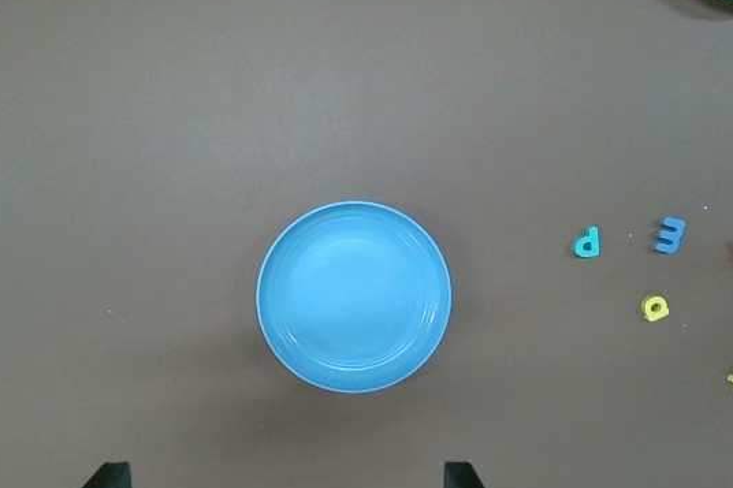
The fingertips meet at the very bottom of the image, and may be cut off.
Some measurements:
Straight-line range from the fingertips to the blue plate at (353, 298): 0.396 m.
